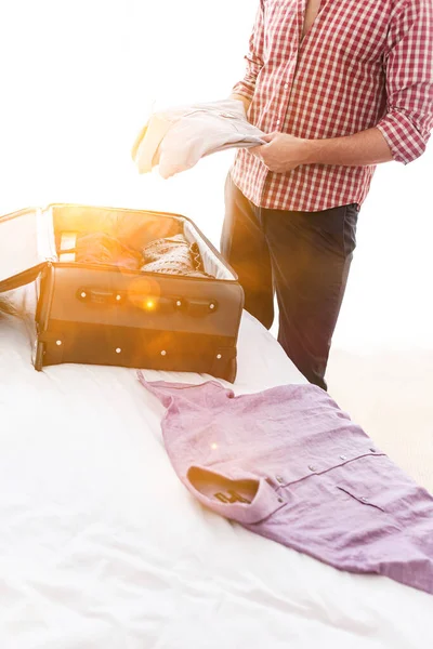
I'm curious how long the suitcase handle at pixel column 147, row 301 is. In feet, please.
=> I'd put the suitcase handle at pixel column 147, row 301 at 0.8 feet.
What depth would a depth sensor at the camera report for the suitcase handle at pixel column 147, row 301, in feet?
=> 6.2 feet.
